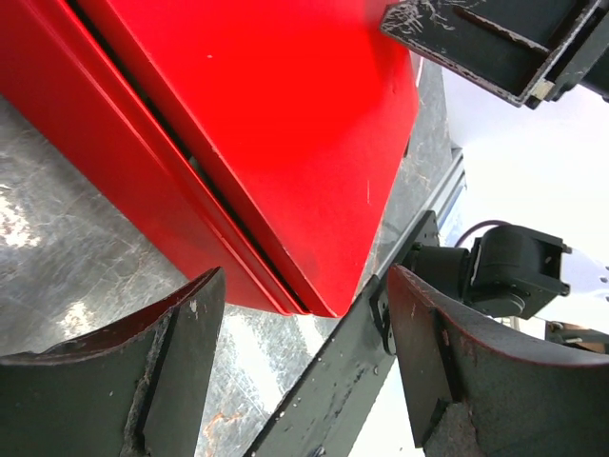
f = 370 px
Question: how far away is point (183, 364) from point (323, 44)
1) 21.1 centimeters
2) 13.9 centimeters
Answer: 2

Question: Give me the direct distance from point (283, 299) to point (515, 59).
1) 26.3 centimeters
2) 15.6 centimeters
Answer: 2

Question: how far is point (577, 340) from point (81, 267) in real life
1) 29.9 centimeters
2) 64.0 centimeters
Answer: 2

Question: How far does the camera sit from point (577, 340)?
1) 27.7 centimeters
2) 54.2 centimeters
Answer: 2

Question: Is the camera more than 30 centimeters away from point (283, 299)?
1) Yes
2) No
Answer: 2

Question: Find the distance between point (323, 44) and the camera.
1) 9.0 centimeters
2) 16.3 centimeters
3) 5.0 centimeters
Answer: 2

